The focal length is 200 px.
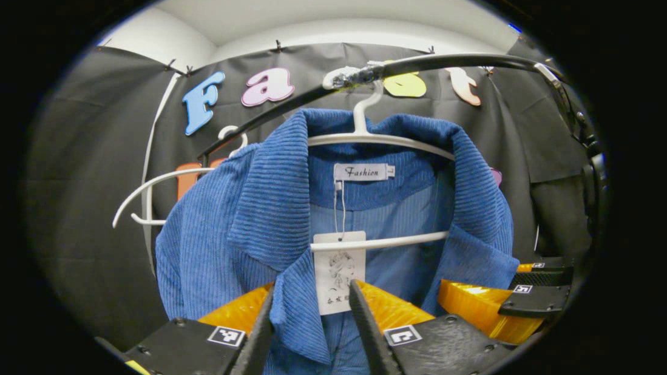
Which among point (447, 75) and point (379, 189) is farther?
point (447, 75)

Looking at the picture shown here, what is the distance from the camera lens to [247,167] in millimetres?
131

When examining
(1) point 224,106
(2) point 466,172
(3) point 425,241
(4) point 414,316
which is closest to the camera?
(4) point 414,316

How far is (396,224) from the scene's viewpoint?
0.491ft

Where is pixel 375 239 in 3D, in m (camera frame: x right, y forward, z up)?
(0.034, 0.149, -0.048)

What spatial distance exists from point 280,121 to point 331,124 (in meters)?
0.52

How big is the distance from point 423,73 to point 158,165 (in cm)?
116.4

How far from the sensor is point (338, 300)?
0.455 feet

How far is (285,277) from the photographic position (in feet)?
0.38

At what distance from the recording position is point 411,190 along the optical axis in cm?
15.3

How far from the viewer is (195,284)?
0.324 feet

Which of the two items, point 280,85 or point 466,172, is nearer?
point 466,172

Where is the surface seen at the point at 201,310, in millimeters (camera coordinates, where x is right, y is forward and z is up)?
(-98, 91, -104)

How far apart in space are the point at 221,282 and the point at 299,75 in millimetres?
763

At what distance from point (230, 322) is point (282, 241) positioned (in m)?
0.07

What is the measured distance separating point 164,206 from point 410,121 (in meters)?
0.82

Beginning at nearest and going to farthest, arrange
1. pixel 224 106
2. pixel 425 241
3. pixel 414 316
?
pixel 414 316 → pixel 425 241 → pixel 224 106

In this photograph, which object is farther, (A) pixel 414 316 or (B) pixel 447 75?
(B) pixel 447 75

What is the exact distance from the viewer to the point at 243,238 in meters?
0.11

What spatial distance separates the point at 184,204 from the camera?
121 mm

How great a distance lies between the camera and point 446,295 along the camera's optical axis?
0.335ft

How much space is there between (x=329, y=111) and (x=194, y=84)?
3.052 feet

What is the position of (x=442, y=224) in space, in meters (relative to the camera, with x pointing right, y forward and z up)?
(0.090, 0.138, -0.032)
